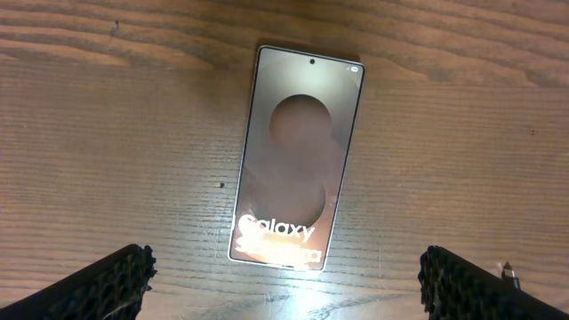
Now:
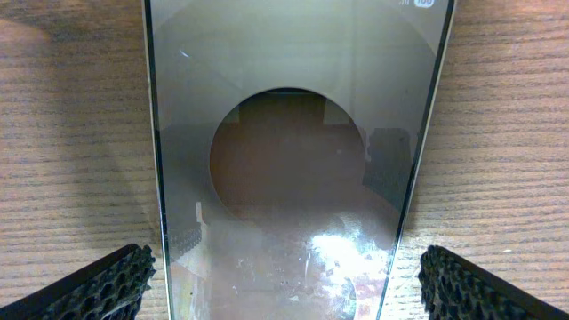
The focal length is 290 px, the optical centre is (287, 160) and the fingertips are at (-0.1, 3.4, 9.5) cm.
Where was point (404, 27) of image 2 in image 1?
[345, 79]
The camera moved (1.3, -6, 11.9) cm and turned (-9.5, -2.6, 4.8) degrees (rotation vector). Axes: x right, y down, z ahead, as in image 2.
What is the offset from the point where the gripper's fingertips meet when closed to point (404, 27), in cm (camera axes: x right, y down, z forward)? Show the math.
Same point in image 1: (345, 79)
Lens distortion: small
With the camera's turn undone = (345, 79) rotated by (9.5, 2.6, -4.8) degrees = (353, 17)
Disparity in x = 353 - 404 = -51 px
Pixels from centre = 353 - 287 = 66 px
Depth = (focal length * move right - pixels from centre * move ahead) / disparity = (290 * 1.3 - 66 * 11.9) / (-51) = (377 - 785.4) / (-51) = -408.4 / (-51) = 8.0 cm
Right of the camera = (x - centre x) * depth / focal length = (404 - 287) * 8.0 / 290 = 3.2 cm
Down from the camera = (y - centre y) * depth / focal length = (27 - 160) * 8.0 / 290 = -3.7 cm
Offset = (right, down, depth) - fingertips = (3.2, -3.7, 8.0) - (-0.1, 3.4, 9.5) = (3.3, -7.1, -1.5) cm
Between the fingers? no
